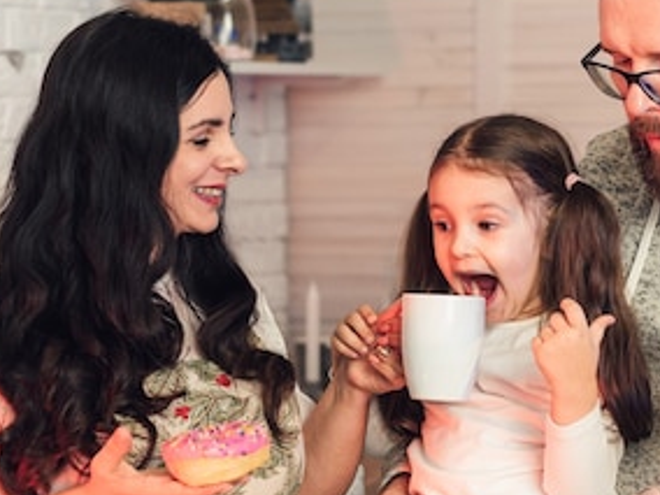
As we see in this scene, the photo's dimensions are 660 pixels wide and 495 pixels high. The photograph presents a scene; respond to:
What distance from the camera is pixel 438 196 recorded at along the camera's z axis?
220 cm

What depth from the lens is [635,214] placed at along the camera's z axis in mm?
2266

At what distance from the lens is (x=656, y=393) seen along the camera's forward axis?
219 centimetres

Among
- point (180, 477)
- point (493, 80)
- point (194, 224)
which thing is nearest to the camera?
point (180, 477)

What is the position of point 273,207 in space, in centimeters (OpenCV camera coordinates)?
(-12, -8, 401)

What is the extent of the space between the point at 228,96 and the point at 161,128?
0.39 feet

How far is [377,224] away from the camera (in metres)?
3.99

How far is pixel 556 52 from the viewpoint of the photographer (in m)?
3.79

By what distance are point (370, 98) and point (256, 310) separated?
1.74 m

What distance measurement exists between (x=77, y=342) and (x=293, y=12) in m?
1.80

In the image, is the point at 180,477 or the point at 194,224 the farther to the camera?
the point at 194,224

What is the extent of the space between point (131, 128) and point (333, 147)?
1.94m

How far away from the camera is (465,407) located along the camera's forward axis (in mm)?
2187

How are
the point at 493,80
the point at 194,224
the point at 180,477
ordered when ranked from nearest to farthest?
1. the point at 180,477
2. the point at 194,224
3. the point at 493,80

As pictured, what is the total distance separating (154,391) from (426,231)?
15.8 inches

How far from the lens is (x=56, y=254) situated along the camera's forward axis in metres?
2.09

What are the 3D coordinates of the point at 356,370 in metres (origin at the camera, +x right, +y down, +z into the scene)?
(0.03, 0.15, 2.23)

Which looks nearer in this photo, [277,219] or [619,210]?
[619,210]

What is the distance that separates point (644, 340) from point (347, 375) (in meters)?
0.35

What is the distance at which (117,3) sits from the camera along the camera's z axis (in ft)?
11.2

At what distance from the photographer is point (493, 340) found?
2.21 meters

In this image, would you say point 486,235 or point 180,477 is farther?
point 486,235

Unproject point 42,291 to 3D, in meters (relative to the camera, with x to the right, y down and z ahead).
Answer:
(-0.31, 0.05, 2.06)
